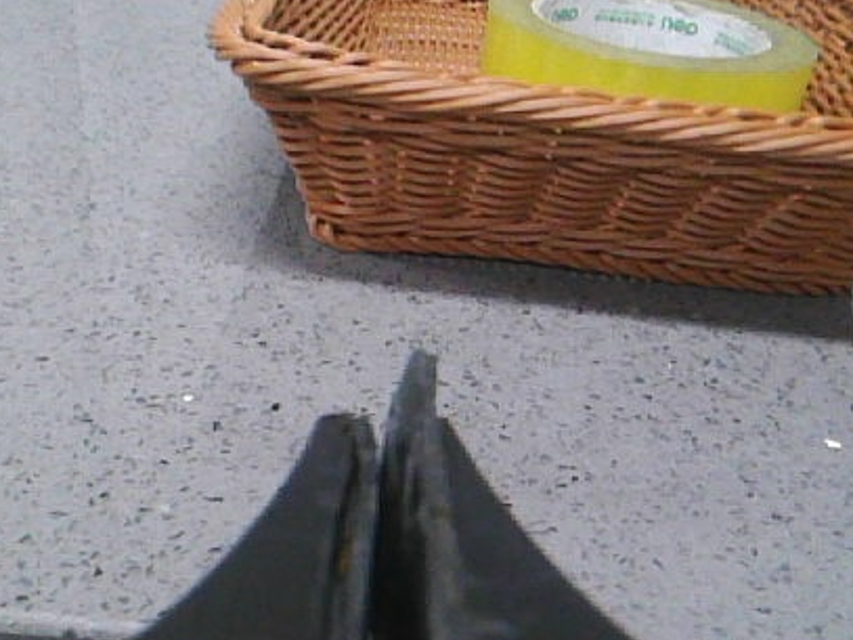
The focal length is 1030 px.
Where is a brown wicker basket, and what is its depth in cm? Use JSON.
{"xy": [422, 154], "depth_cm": 28.4}
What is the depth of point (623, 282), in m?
0.321
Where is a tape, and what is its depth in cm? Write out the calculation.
Position in the image: (636, 59)
Edge pixels: (487, 26), (817, 59)
Size in the image = sqrt((817 - 487)^2 + (59 - 26)^2) = 332 px
Real size ≈ 10.7 cm
Distance from the camera = focal length * real size / size in the image = 1030 * 10.7 / 332 = 33.2 cm
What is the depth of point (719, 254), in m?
0.309
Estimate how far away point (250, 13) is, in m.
0.299
